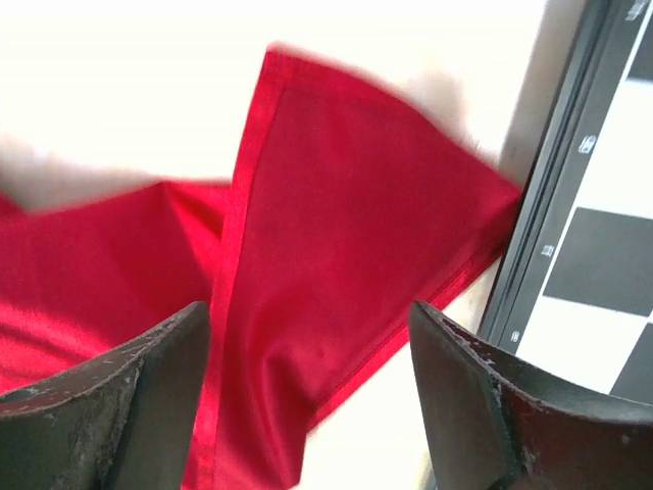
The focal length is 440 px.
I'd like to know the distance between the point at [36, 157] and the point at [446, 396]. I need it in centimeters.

19.8 cm

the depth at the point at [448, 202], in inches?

6.4 in

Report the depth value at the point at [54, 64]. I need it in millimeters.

175 mm

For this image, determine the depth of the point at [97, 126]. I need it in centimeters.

18.3 cm

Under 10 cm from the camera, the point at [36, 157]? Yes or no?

No

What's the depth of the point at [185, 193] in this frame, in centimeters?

18.7 cm

